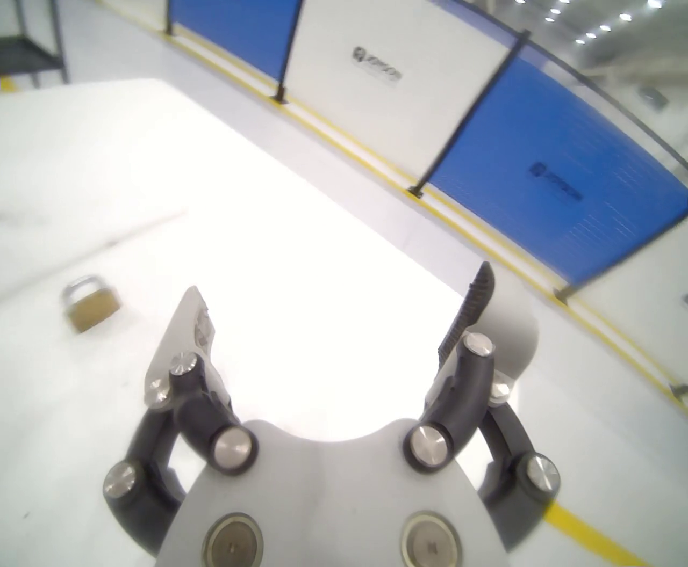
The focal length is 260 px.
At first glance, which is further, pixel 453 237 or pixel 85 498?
pixel 453 237

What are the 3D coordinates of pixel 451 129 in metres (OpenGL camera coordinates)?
(0.797, 1.028, -1.798)

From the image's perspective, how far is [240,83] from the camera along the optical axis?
6.991ft

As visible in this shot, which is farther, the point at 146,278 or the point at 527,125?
the point at 527,125

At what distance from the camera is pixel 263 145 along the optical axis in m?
1.731

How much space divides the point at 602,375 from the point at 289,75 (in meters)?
3.262

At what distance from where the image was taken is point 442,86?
1685 mm

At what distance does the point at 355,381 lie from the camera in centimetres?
31.7

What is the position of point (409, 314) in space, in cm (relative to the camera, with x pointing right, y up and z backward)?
(11.3, -6.6, -41.8)

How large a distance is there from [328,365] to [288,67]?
2.603 metres

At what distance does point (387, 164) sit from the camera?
2.173 metres

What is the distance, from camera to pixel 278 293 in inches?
13.86

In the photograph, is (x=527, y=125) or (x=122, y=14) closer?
(x=527, y=125)

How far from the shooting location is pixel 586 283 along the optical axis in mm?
1888

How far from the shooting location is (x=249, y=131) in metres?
1.769

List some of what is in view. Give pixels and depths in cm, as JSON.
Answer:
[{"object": "padlock", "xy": [92, 309], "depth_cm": 23.9}]

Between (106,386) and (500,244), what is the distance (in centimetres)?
240.0

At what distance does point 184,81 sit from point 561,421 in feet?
10.661
